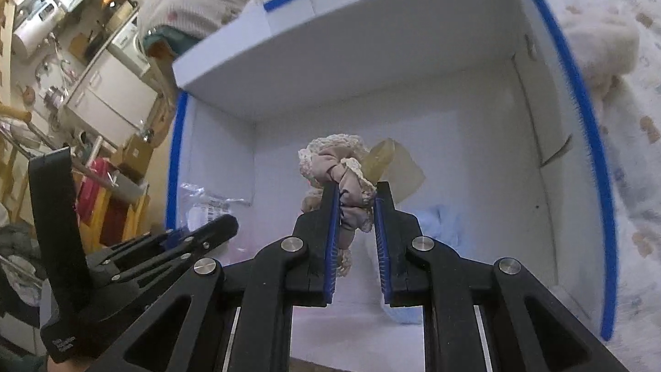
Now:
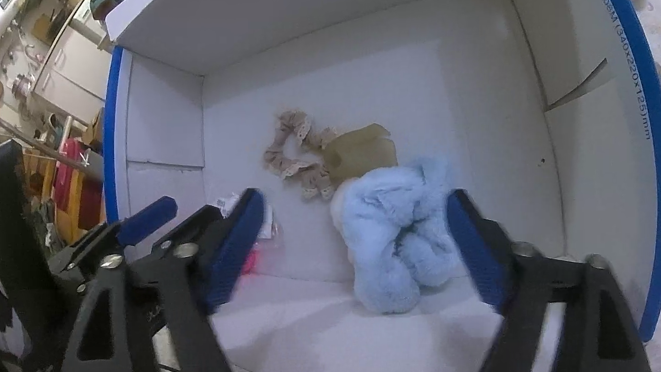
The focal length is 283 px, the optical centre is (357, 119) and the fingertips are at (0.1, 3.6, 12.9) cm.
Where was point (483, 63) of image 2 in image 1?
[491, 128]
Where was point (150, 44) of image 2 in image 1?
[213, 95]
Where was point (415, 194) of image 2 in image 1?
[433, 231]
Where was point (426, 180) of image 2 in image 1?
[442, 221]
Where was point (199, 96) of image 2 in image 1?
[251, 142]
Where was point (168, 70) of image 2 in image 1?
[226, 118]
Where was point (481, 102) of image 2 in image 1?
[488, 160]
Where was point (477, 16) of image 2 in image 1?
[489, 88]
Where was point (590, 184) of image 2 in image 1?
[568, 224]
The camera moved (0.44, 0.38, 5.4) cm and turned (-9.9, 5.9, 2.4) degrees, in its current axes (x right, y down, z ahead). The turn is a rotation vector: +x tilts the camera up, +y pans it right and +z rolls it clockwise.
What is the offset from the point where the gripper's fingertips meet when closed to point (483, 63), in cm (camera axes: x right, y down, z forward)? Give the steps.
In image 1: (491, 128)
Lens distortion: too large to triangulate
Estimated depth: about 18.6 cm
Right of the camera: about 9.1 cm
Down from the camera: about -4.0 cm
From the fingertips = (right, down, depth) - fingertips = (9.1, -4.0, 18.6) - (0.1, 3.6, 12.9) = (9.0, -7.6, 5.7) cm
Between the fingers? no
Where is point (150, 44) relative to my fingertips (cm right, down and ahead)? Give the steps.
In image 1: (213, 95)
Lens distortion: too large to triangulate
Estimated depth: about 20.5 cm
Right of the camera: about -19.3 cm
Down from the camera: about -7.0 cm
From the fingertips = (right, down, depth) - fingertips = (-19.3, -7.0, 20.5) - (0.1, 3.6, 12.9) = (-19.4, -10.6, 7.6) cm
Between the fingers? no
